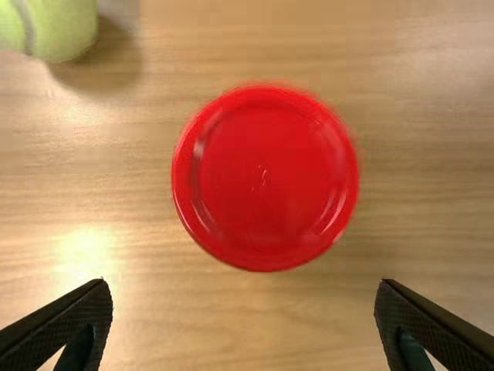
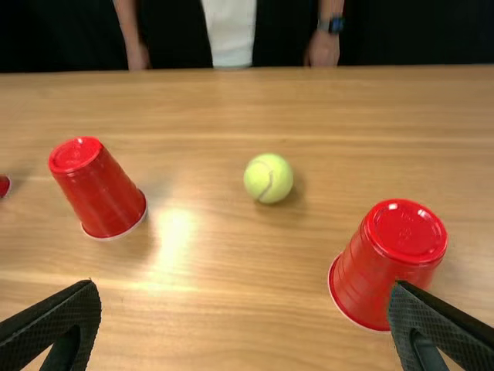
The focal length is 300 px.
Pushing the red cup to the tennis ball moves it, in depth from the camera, farther
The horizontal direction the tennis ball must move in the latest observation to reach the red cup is right.
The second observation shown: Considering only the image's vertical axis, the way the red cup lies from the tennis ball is down.
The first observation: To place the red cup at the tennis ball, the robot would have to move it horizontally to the left in the image.
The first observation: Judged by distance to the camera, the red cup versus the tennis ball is closer.
